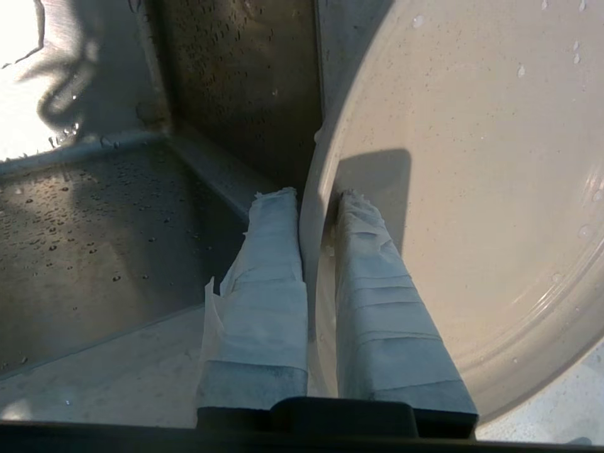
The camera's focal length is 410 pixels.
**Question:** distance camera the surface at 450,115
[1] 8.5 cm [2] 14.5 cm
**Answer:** [2]

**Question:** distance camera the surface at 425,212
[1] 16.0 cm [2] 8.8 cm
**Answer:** [1]

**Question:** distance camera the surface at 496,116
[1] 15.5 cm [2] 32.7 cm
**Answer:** [1]

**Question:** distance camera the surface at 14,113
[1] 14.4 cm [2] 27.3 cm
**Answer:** [2]

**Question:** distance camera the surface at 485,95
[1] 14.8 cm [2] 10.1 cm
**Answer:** [1]

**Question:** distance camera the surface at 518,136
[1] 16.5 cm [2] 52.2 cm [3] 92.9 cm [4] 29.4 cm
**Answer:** [1]

